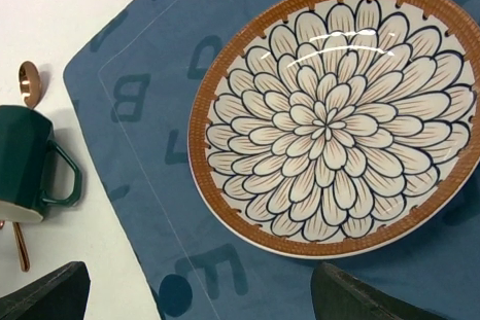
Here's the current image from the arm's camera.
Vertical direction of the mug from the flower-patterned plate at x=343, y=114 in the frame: down
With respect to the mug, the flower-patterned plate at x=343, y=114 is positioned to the right in the frame.
